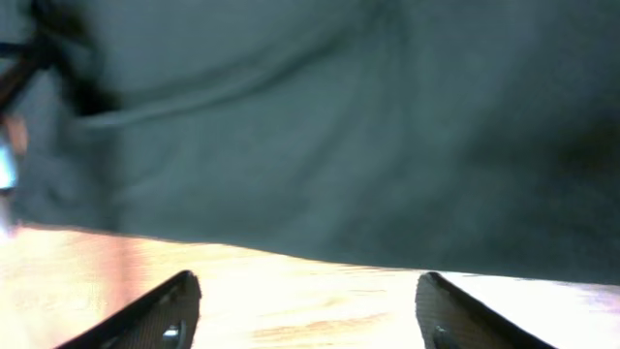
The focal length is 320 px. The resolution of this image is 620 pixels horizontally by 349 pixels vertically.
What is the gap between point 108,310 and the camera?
0.418 meters

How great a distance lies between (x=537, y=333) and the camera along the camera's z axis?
142 millimetres

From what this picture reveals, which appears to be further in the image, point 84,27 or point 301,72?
point 84,27

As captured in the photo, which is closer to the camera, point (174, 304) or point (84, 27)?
point (174, 304)

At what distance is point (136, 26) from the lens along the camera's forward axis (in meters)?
0.242

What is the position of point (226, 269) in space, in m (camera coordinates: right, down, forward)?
(-0.066, 0.078, 0.255)

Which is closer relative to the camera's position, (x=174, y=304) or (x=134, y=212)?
(x=174, y=304)

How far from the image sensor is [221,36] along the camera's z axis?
0.199 meters

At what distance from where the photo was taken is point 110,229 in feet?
1.153

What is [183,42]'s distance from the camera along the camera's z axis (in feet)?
0.716

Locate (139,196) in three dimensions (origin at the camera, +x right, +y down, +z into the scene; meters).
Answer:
(-0.162, 0.022, 0.300)

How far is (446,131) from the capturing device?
14.2 cm

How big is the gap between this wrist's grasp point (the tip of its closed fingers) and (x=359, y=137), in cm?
9.3

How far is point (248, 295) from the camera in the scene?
0.812 feet

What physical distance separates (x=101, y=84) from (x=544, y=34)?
332 mm

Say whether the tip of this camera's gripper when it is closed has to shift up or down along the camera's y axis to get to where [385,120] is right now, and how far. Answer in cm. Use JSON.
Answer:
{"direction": "up", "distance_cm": 6.1}

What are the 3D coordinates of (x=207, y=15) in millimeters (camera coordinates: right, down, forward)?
(-64, -101, 201)

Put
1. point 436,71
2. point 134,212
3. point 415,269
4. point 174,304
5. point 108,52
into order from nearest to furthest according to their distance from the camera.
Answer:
point 174,304, point 436,71, point 415,269, point 108,52, point 134,212

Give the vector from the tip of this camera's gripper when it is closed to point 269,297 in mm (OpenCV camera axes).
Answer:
(-28, 58, 140)

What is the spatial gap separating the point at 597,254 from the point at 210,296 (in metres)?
0.263

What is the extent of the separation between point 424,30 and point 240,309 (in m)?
0.237

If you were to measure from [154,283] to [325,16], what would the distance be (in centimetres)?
30.7

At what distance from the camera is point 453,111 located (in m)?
0.139

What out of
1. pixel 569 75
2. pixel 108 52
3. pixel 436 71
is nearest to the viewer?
pixel 569 75

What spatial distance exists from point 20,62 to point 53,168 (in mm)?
192

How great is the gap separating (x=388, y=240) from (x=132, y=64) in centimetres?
24.3

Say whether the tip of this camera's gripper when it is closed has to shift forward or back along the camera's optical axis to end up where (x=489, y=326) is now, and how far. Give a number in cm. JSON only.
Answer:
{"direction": "back", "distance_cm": 3.4}
